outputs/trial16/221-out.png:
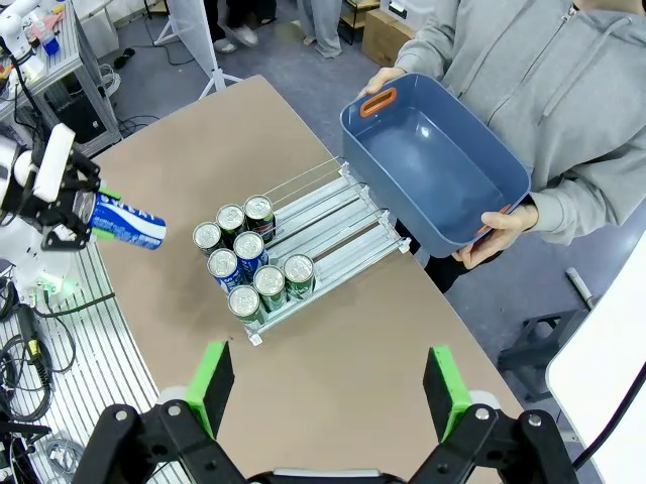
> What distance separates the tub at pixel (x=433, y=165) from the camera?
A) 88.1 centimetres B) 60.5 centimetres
B) 60.5 centimetres
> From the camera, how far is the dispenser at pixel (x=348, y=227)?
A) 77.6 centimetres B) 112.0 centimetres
A) 77.6 centimetres
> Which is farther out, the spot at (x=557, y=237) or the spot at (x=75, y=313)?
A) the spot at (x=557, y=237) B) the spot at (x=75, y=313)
B) the spot at (x=75, y=313)
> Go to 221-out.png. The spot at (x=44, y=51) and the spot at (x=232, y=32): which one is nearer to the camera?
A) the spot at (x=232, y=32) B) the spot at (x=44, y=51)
B) the spot at (x=44, y=51)
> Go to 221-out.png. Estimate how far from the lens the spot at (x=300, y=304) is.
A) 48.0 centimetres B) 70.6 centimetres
B) 70.6 centimetres
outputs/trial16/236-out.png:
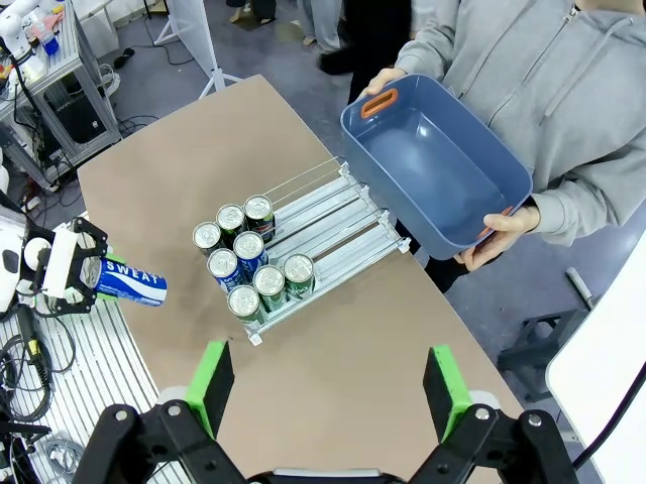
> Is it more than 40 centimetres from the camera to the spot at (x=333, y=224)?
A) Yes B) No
A) Yes
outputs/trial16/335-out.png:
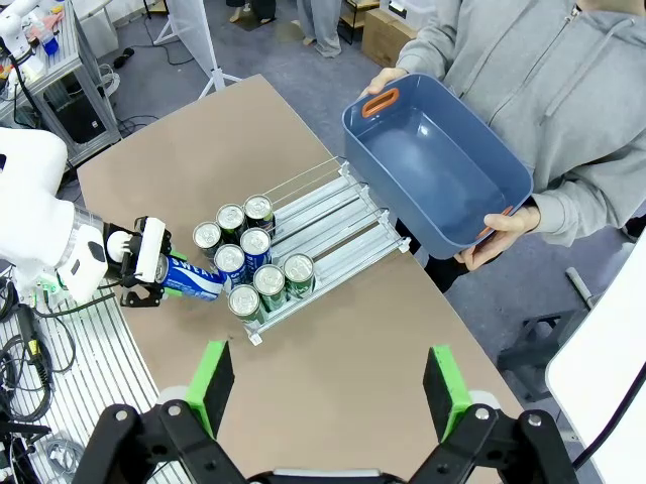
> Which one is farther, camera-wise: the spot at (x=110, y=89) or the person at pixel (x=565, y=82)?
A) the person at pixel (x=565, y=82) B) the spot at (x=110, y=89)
B) the spot at (x=110, y=89)
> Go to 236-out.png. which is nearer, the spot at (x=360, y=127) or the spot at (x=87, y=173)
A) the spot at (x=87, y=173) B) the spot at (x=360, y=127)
B) the spot at (x=360, y=127)
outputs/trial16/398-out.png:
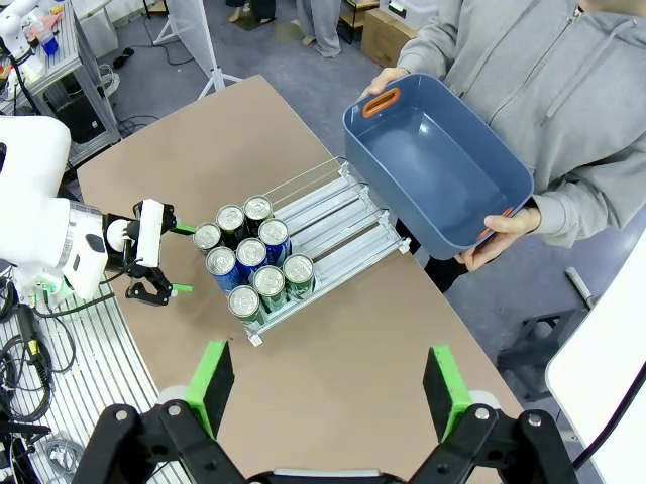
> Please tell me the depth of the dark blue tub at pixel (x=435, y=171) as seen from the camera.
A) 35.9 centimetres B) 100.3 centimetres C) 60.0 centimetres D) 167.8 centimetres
C) 60.0 centimetres
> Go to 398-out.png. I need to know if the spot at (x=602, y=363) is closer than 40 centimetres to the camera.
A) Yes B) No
B) No
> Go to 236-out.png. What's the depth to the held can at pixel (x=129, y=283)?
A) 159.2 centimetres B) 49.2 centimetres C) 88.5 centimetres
B) 49.2 centimetres
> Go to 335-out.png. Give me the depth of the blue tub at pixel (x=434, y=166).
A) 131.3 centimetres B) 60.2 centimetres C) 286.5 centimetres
B) 60.2 centimetres
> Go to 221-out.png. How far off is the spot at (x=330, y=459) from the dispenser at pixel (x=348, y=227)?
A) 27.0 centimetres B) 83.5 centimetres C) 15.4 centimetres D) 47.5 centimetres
D) 47.5 centimetres
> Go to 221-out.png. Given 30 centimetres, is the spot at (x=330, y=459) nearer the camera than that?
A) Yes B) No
B) No
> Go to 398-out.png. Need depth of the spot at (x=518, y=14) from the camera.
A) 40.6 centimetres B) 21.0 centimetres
A) 40.6 centimetres
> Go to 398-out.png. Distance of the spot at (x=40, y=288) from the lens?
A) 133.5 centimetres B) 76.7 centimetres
B) 76.7 centimetres
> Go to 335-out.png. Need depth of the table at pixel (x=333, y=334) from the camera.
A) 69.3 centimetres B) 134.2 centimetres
A) 69.3 centimetres
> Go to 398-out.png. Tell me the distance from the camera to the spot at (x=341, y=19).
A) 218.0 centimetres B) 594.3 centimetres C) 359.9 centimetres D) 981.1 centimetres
A) 218.0 centimetres
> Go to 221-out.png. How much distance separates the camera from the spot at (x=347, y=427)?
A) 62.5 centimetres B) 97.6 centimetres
A) 62.5 centimetres
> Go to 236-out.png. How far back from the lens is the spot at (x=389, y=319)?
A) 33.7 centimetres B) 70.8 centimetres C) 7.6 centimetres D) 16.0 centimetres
B) 70.8 centimetres
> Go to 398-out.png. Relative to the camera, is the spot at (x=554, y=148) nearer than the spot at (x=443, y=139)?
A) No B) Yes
B) Yes
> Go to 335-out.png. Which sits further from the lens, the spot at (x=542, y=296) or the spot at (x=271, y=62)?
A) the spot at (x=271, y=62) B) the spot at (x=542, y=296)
A) the spot at (x=271, y=62)
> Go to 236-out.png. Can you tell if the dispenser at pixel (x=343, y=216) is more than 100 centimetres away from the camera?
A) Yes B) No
B) No
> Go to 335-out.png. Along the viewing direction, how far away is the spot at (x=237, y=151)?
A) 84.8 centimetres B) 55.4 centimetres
A) 84.8 centimetres
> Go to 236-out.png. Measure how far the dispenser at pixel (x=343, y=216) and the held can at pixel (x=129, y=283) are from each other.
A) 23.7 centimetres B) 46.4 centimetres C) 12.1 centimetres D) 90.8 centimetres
B) 46.4 centimetres
